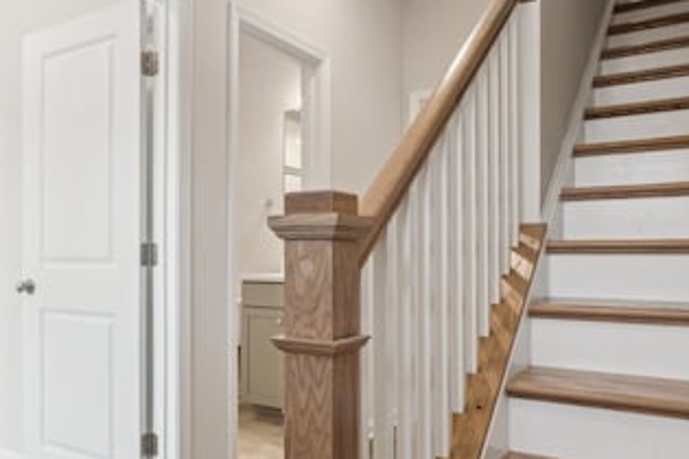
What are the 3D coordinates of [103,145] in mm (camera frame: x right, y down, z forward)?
(-977, -341, 2514)

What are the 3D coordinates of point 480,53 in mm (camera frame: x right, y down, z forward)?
(347, -465, 1774)

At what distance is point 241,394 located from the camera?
14.2 feet

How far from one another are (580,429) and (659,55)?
1.96 meters

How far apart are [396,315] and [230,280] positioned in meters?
1.45

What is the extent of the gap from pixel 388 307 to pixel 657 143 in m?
1.57

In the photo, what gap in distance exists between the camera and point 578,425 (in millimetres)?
1701

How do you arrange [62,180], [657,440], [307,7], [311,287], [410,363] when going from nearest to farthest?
[311,287], [410,363], [657,440], [62,180], [307,7]

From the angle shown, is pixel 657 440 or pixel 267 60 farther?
pixel 267 60

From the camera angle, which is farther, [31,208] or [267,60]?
[267,60]

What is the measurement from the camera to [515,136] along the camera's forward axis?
2.17m

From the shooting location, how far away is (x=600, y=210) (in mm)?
2327

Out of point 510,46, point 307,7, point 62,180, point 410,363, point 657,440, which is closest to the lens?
point 410,363

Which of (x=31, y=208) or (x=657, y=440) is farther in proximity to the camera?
(x=31, y=208)

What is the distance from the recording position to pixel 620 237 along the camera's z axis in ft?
7.51

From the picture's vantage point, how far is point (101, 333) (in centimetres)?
250

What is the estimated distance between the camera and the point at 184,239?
7.85ft

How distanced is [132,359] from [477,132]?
1.51m

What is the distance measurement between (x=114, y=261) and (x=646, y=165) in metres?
1.98

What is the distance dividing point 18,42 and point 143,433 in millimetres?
1952

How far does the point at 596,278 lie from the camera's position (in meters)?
2.15

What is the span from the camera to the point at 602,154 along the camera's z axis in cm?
251

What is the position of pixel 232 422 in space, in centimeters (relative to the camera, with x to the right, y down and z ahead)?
(-47, 80, 265)
